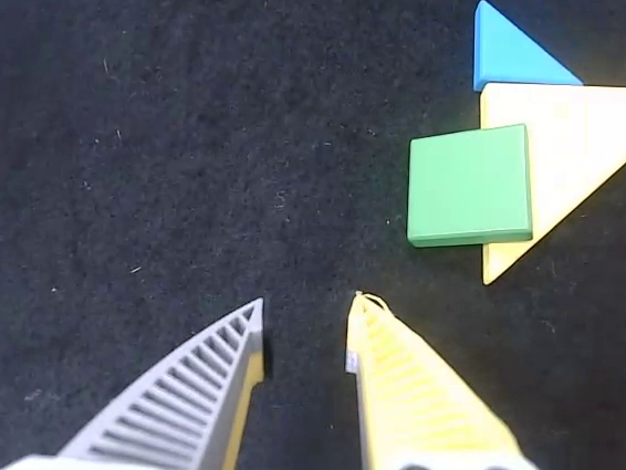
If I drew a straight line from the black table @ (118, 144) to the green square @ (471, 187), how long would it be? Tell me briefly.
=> roughly 4.7 in
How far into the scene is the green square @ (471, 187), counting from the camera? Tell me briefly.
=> Roughly 5.9 in.
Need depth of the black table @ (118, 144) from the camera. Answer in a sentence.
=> It's about 6.9 in away.
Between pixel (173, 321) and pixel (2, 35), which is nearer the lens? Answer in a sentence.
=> It looks like pixel (173, 321) is nearer.
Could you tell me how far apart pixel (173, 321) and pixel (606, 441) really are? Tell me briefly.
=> roughly 5.1 in
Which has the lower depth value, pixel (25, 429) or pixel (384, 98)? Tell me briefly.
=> Pixel (25, 429), by the look of it.
